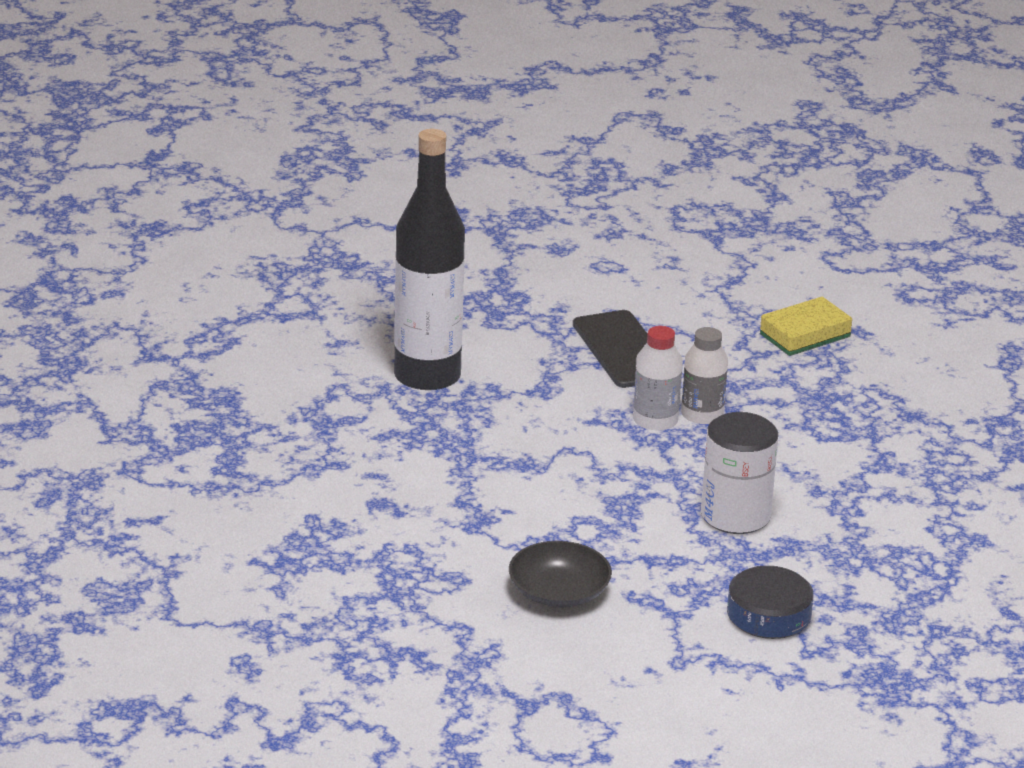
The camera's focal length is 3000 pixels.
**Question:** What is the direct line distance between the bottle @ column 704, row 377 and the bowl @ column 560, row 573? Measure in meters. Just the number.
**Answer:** 0.34

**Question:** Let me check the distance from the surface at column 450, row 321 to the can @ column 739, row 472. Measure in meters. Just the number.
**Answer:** 0.41

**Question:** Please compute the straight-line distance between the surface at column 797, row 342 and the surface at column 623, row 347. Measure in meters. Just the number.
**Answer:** 0.20

